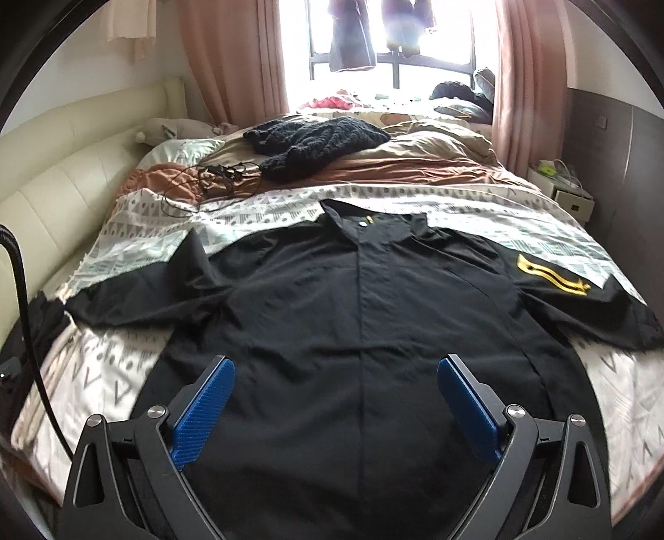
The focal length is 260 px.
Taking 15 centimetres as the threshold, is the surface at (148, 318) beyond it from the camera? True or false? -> True
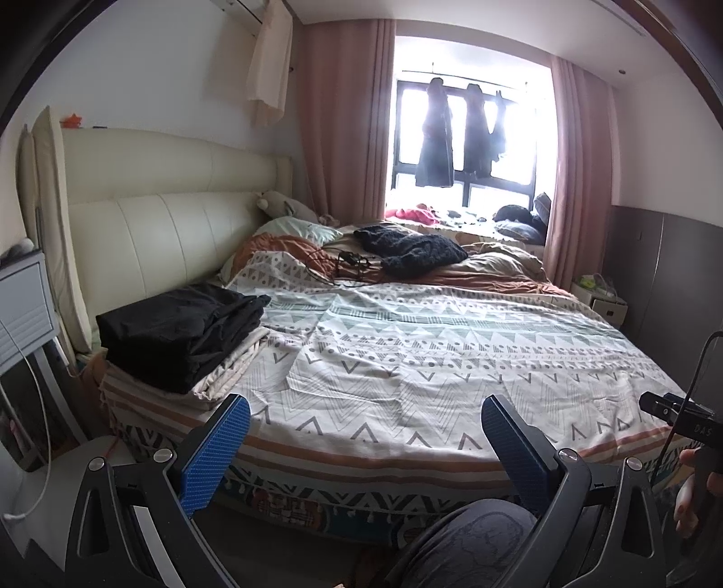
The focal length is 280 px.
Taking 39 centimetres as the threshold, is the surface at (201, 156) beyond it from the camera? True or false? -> True
